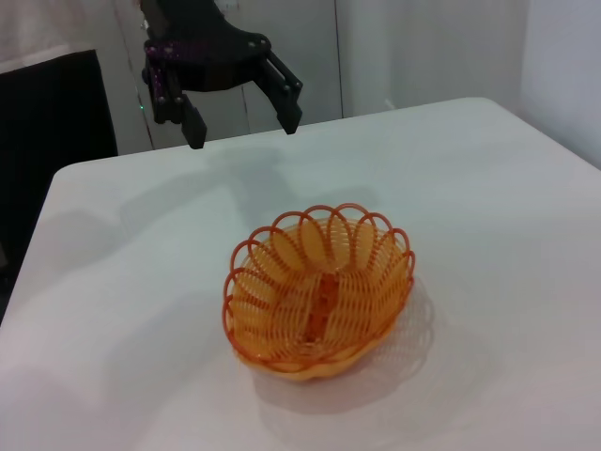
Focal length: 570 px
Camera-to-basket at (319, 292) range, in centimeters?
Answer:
48.4
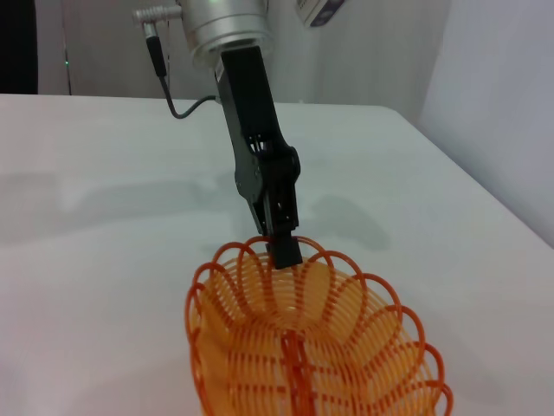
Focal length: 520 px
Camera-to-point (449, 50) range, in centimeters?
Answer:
79.9
